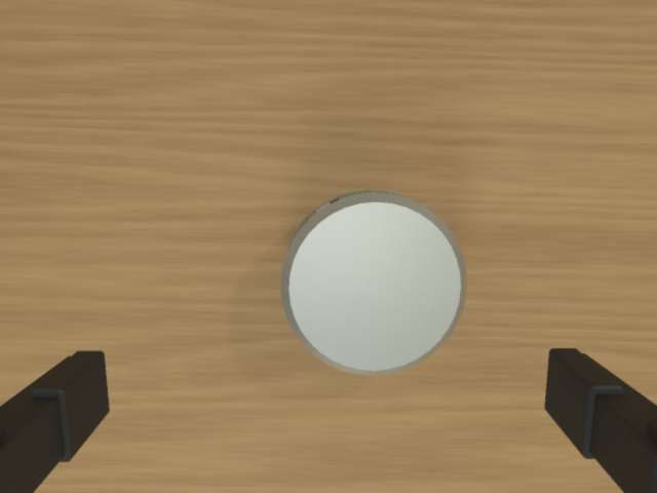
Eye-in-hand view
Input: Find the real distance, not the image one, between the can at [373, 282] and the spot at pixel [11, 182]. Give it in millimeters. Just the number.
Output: 184
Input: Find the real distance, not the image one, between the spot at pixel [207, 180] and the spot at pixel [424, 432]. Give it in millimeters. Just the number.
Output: 175
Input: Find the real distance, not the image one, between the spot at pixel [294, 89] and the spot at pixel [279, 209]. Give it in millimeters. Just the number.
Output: 58
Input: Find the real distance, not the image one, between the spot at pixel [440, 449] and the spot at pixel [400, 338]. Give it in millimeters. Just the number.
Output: 87
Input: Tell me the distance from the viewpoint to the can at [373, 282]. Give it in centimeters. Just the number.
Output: 23.8
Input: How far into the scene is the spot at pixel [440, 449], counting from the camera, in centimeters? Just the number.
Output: 28.8
